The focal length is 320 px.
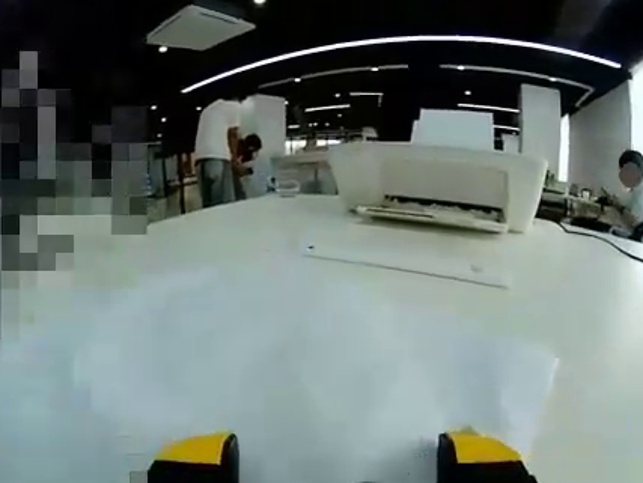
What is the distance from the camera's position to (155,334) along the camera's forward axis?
0.203 meters

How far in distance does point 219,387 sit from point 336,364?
0.219 feet

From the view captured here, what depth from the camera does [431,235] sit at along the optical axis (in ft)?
1.562

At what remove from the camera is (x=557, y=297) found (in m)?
0.242

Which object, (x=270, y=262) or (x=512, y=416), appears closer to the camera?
(x=512, y=416)

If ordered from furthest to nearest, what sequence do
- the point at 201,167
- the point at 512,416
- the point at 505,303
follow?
1. the point at 201,167
2. the point at 505,303
3. the point at 512,416

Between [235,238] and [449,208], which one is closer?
[235,238]

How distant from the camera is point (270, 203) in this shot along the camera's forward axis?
34.90 inches

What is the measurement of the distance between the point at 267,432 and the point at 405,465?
61 mm

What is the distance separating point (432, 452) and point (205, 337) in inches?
6.29

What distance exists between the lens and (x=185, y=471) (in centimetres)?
6.7

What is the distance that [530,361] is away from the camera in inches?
6.05

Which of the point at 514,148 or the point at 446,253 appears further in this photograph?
the point at 514,148

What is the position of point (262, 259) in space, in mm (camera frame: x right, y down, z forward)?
(-69, 20, 368)

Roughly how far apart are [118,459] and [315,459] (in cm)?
9.0

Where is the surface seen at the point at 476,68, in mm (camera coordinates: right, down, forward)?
(2325, -2834, 4009)

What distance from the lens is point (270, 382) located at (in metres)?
0.153

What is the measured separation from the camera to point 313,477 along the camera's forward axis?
0.309ft

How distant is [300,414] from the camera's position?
130 mm

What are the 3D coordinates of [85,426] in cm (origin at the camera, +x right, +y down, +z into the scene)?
(-12.5, 8.7, 10.8)

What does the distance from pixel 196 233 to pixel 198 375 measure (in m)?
0.426

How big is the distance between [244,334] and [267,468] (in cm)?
11.2

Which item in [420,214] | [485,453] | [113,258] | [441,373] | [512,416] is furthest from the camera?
[420,214]
